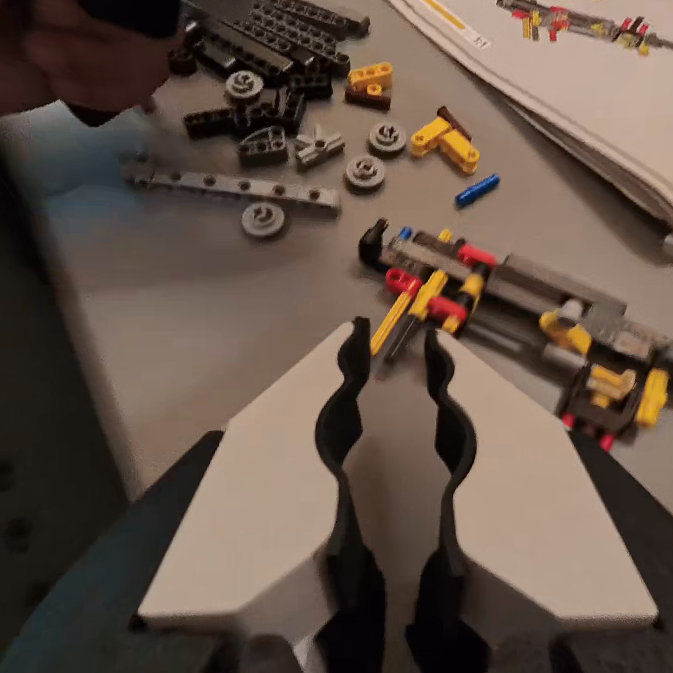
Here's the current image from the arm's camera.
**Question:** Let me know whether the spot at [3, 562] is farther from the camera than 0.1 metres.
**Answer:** yes

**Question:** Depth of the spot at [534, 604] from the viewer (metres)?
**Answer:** 0.058 metres

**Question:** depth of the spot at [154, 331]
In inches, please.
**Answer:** 8.6 inches

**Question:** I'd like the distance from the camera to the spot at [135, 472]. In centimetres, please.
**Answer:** 19.1 centimetres

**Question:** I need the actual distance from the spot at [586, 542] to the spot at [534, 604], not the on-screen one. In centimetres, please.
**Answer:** 1.4 centimetres

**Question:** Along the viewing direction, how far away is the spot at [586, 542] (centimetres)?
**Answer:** 6.6 centimetres

